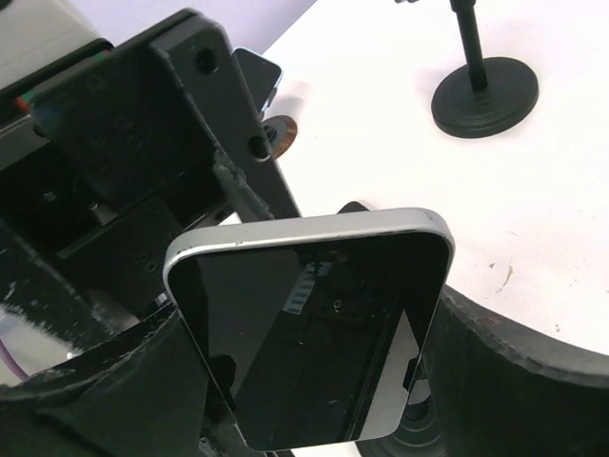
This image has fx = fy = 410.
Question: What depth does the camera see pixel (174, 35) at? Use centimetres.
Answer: 13cm.

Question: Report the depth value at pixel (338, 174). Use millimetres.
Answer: 513mm.

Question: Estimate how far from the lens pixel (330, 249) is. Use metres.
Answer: 0.10m.

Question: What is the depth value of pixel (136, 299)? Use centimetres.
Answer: 15cm.

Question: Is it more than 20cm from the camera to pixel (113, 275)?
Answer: No.

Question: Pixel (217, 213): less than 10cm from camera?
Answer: No.

